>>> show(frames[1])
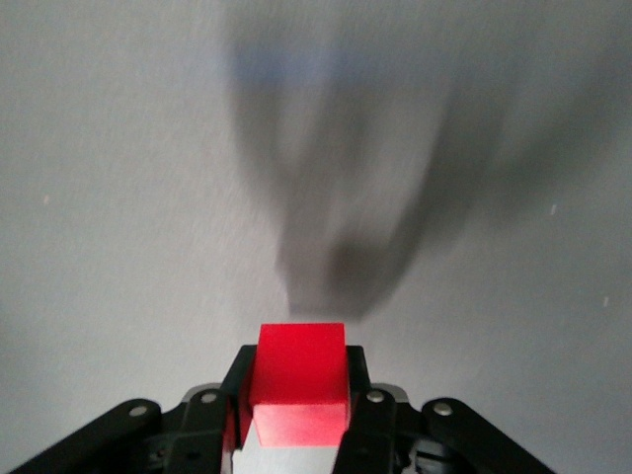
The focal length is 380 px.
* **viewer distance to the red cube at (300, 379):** 13.3 cm.
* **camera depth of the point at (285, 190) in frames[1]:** 14.8 cm.
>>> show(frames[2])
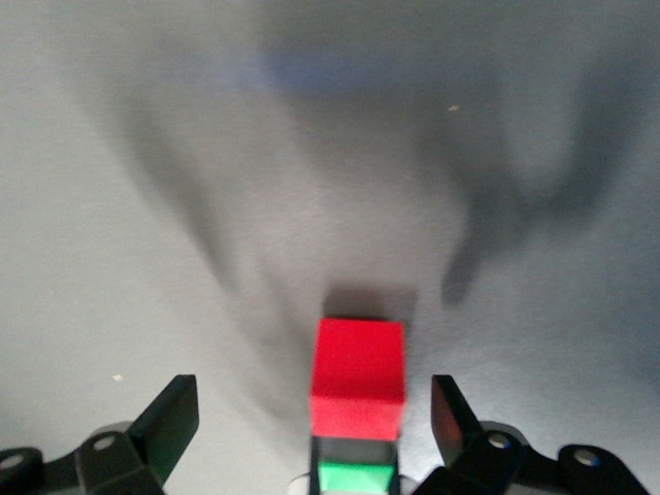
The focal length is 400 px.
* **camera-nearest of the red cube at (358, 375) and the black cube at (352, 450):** The red cube.
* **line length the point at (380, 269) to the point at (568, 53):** 8.8 cm.
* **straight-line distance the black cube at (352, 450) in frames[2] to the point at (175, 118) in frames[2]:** 15.1 cm.
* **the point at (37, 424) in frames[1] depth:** 28.3 cm.
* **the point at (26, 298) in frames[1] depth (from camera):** 20.1 cm.
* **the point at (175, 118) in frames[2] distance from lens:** 12.0 cm.
